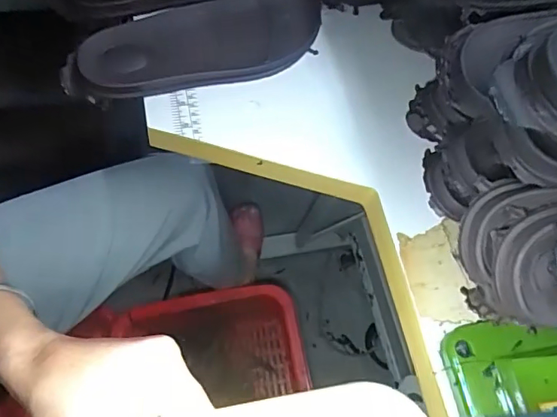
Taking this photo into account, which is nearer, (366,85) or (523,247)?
(523,247)

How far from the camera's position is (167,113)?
0.468 metres

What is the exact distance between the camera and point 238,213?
1.098m

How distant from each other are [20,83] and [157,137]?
0.399 m

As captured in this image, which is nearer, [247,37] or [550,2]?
[550,2]

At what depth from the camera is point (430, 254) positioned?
1.512 feet

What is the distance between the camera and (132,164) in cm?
64.2

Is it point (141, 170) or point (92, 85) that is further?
point (141, 170)

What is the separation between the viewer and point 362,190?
47.8 centimetres

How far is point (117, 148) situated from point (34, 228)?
368 millimetres

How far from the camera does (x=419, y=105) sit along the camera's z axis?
513 millimetres

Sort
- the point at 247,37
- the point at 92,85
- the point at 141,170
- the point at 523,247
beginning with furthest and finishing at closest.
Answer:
1. the point at 141,170
2. the point at 247,37
3. the point at 92,85
4. the point at 523,247

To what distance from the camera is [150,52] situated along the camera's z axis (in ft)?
1.491

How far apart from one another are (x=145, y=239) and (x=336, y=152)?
0.852ft

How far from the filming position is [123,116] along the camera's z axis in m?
0.836

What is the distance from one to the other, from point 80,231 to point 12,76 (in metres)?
0.311

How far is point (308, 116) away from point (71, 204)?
31.1 centimetres

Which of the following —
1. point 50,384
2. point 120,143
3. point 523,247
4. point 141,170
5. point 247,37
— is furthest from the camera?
point 120,143

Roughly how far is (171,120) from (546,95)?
0.309 m

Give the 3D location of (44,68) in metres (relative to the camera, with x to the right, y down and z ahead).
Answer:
(-0.342, -0.205, 0.674)

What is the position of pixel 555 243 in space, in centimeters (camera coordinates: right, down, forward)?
(16.9, 2.1, 31.8)

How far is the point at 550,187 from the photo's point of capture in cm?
33.5

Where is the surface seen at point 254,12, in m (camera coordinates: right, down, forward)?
(-0.027, -0.213, 0.518)
